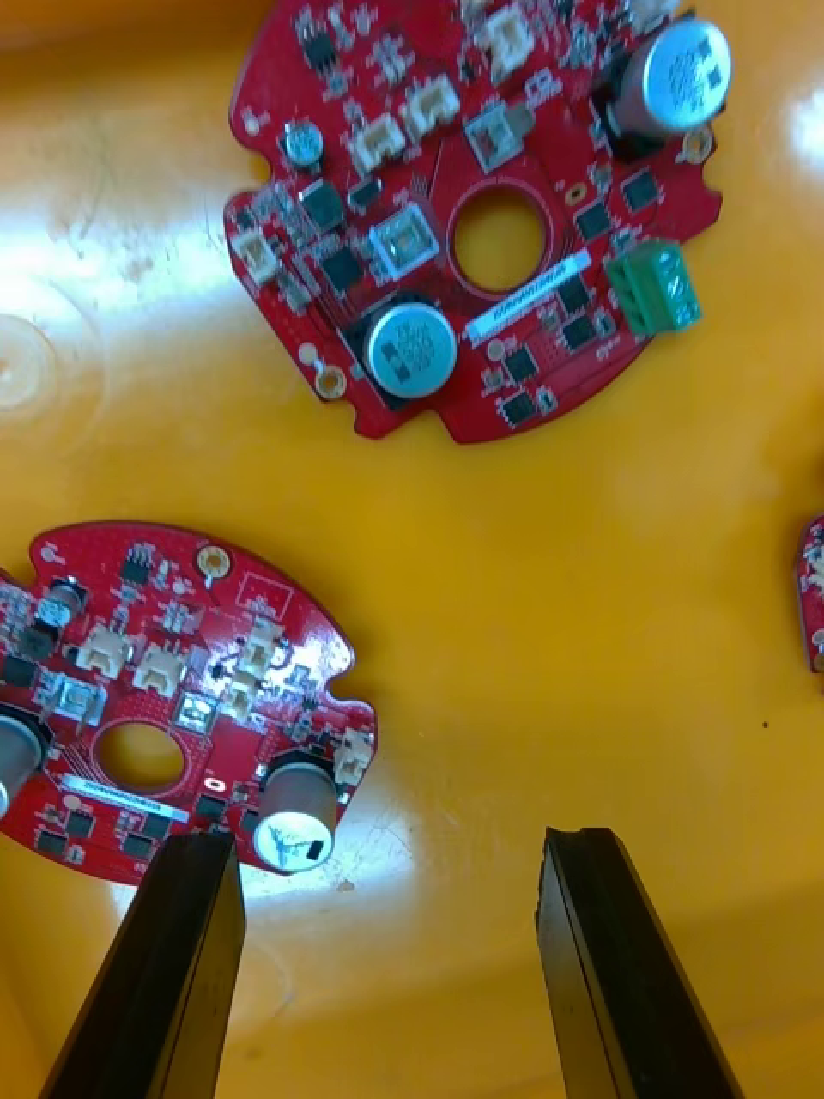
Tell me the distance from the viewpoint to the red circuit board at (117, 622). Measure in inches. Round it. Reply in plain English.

The red circuit board at (117, 622) appears at a camera distance of 5 inches.

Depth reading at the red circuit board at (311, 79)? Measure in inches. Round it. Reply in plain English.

From the lens, the red circuit board at (311, 79) is about 5 inches away.

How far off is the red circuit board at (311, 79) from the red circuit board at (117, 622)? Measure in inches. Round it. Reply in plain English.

The vector from the red circuit board at (117, 622) to the red circuit board at (311, 79) has a length of 4 inches.

